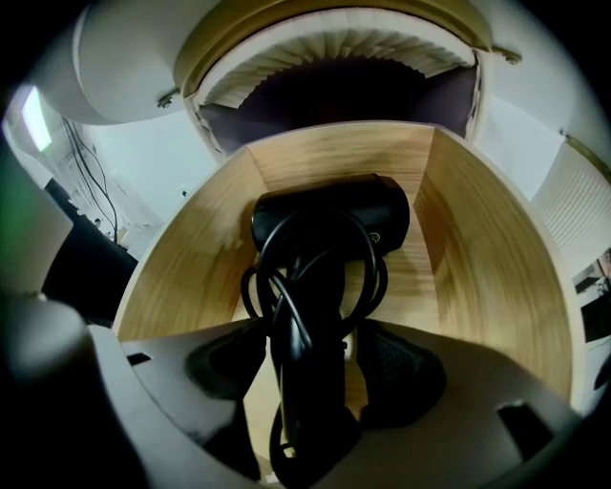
> Say whether the spot at pixel 179,323 is located less than 8 inches from the camera that shot this. Return a boolean.
true
